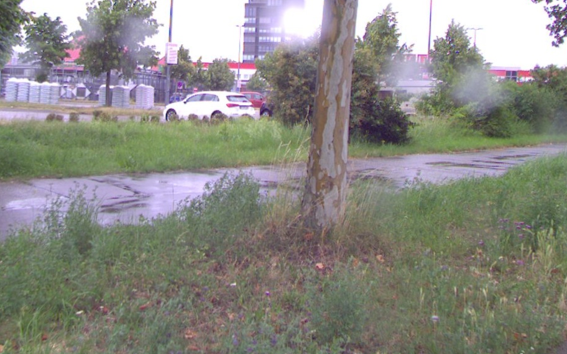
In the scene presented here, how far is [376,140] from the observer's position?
1908cm

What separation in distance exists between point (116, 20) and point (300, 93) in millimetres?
20077

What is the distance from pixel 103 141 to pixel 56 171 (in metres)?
4.63

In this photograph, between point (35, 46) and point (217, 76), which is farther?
point (217, 76)

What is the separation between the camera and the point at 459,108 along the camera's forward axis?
24.3 metres

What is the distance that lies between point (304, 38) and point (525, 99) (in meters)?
13.2

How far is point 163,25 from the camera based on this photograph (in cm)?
3781

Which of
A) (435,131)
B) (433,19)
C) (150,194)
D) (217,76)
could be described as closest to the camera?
(150,194)

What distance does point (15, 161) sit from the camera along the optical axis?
1016 cm

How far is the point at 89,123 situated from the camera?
15779mm

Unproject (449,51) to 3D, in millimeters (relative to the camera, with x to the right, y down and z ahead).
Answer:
(9933, -7425, 38595)

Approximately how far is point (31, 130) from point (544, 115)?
71.9 ft

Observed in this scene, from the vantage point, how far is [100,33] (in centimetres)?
3448

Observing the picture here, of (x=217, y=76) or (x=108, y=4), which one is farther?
(x=217, y=76)

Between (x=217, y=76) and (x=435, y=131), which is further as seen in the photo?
(x=217, y=76)

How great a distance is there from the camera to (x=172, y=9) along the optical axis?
116ft

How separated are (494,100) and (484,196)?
1633cm

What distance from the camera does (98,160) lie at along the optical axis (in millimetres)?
12359

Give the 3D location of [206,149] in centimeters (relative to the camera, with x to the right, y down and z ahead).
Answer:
(-163, -56, 1289)

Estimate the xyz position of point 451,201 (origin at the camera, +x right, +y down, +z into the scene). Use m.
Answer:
(1.84, 0.24, 7.32)

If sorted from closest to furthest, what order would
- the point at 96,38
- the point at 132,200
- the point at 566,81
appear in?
the point at 132,200, the point at 566,81, the point at 96,38

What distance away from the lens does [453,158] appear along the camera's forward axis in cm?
1664

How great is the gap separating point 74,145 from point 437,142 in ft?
35.5
